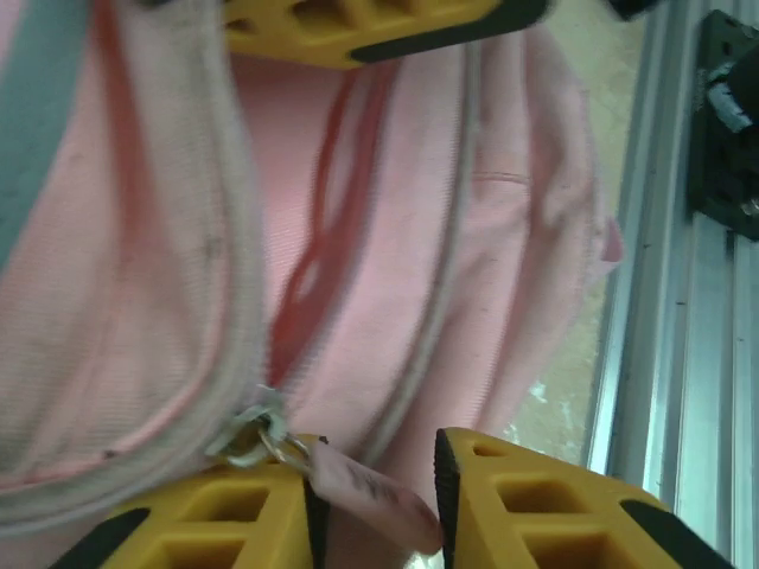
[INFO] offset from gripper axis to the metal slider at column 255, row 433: 0.020 m to the left; 0.017 m up.
